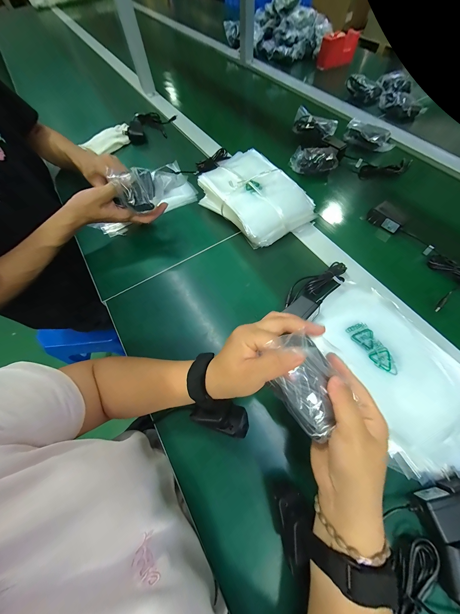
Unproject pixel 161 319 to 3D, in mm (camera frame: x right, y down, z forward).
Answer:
(-127, 22, 396)

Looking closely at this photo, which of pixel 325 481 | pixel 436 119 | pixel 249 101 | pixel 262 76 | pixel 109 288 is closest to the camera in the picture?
pixel 325 481

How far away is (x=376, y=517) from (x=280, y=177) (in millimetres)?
531

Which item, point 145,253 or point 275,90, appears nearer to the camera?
point 145,253

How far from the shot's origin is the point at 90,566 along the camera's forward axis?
0.14 meters

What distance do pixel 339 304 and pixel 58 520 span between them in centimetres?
40.2

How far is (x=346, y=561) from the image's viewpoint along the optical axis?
0.569ft

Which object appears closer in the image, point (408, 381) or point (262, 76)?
point (408, 381)

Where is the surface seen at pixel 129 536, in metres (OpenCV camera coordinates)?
(-0.078, 0.179, 0.168)

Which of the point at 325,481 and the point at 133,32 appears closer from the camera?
the point at 325,481

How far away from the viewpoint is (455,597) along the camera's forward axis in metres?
0.21

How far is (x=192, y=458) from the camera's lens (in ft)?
0.96

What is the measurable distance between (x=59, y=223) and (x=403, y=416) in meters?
0.61

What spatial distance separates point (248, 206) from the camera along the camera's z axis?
1.399 feet

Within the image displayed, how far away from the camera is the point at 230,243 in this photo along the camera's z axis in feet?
1.53

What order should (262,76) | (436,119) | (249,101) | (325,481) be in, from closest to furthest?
(325,481), (436,119), (262,76), (249,101)

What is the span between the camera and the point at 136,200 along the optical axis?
15.08 inches

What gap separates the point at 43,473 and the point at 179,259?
36.4cm

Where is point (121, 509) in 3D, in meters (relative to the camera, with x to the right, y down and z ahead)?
(-0.088, 0.164, 0.174)

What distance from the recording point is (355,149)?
625 mm

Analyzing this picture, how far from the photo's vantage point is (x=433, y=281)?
1.469 ft

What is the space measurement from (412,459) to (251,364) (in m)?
0.24

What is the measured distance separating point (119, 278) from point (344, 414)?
1.408ft
